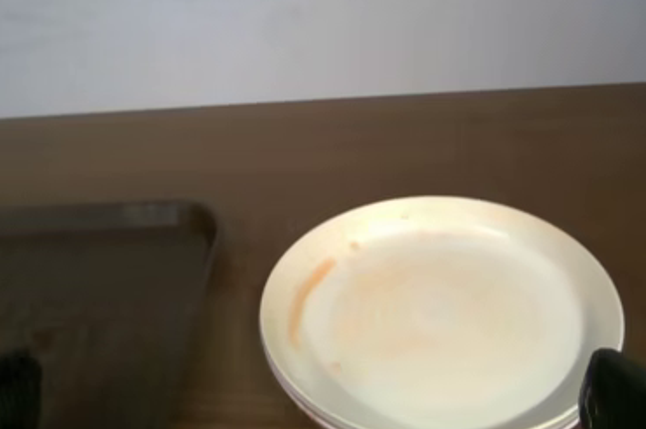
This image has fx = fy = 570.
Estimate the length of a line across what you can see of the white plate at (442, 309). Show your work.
Actual span: about 18.4 cm
Opposite edges: (261, 326), (622, 326)
Span in pixels = 622 - 261 = 361 px
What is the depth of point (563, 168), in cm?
45.4
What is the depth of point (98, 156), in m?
0.556
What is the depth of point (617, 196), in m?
0.414
